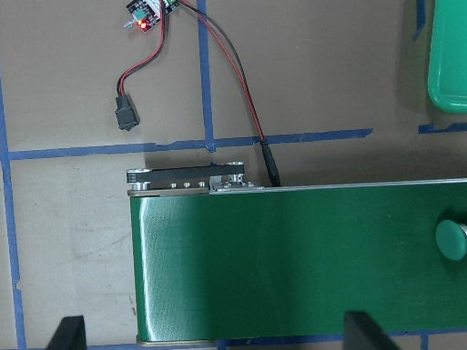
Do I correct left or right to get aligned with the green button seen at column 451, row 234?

right

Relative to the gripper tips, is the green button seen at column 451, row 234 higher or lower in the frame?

higher

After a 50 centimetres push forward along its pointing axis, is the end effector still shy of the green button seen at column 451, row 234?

no

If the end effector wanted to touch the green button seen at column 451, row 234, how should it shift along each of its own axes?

24.9 centimetres to the right, 3.0 centimetres down and 24.5 centimetres forward

